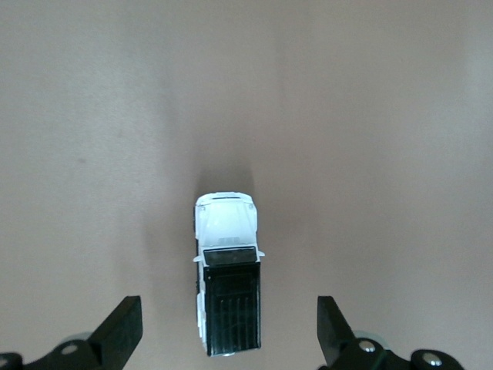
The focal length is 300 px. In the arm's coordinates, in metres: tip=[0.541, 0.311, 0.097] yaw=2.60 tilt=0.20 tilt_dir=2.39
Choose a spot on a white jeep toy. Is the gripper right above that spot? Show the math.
White jeep toy: at (228, 253)
Where the gripper would land: (220, 268)
Error right in the image: about 0.007 m
Error up in the image: about 0.006 m
Image right, in the arm's axes = (cos(yaw), sin(yaw)) = (cos(2.60), sin(2.60)) = (-0.857, 0.516)
Image up, in the arm's axes = (-sin(yaw), cos(yaw)) = (-0.516, -0.857)
Move = error right * image right + error up * image up = 0.007 * (-0.857, 0.516) + 0.006 * (-0.516, -0.857) = (-0.009, -0.002) m
Goal = tip + move = (0.541, 0.311) + (-0.009, -0.002) = (0.532, 0.309) m
Distance to move = sqrt((-0.009)^2 + (-0.002)^2) = 0.009 m
Lined up (within 0.02 m)? 0.009 < 0.02, so yes
